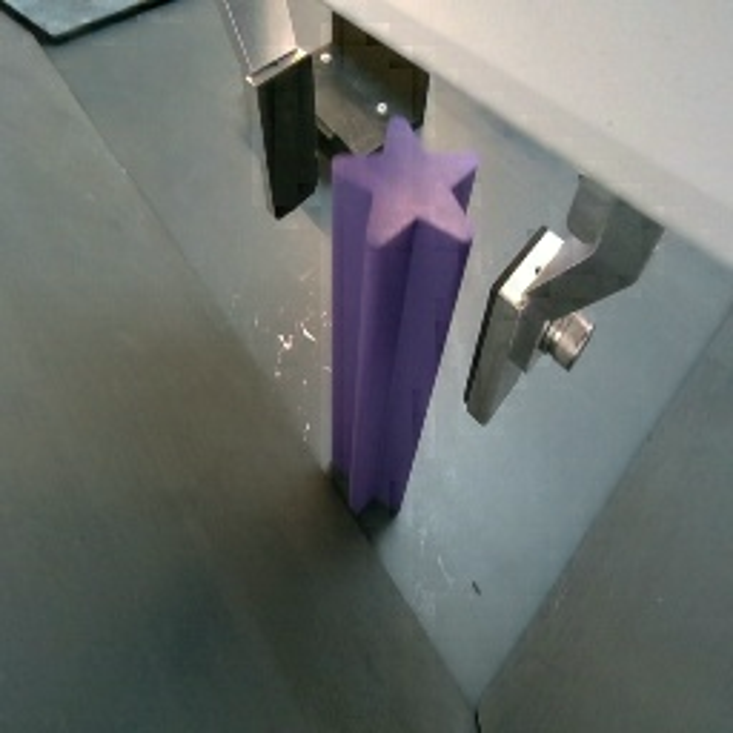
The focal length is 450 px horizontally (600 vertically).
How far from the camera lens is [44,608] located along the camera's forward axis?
0.113 metres

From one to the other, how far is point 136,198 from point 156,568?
0.768 ft

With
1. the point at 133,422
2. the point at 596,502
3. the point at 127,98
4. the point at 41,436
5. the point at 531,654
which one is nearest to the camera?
the point at 41,436

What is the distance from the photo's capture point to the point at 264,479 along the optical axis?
19.9cm

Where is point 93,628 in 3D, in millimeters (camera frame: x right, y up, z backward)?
(-70, -52, -117)

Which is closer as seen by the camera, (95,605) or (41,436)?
(95,605)

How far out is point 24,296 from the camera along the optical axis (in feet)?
0.593

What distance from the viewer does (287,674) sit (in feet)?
0.470

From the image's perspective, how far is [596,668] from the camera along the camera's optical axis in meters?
0.180

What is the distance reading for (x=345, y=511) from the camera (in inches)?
8.87

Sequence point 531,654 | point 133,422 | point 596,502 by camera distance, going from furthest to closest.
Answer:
point 596,502 > point 531,654 > point 133,422

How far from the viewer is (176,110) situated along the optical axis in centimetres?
38.2

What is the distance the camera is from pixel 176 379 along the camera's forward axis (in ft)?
0.675

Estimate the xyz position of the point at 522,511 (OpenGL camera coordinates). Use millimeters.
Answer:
(90, -59, -243)

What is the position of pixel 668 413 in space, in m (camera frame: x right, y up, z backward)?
(0.186, -0.021, -0.266)

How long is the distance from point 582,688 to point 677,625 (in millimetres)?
41

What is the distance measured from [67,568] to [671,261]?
1.282 ft

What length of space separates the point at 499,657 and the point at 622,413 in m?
0.140

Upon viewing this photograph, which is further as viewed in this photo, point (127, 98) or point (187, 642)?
point (127, 98)

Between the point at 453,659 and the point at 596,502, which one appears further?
the point at 596,502

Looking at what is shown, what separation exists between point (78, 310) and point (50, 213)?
0.221 feet

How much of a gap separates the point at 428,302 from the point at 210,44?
1.326 feet

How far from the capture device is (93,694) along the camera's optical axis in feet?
0.354
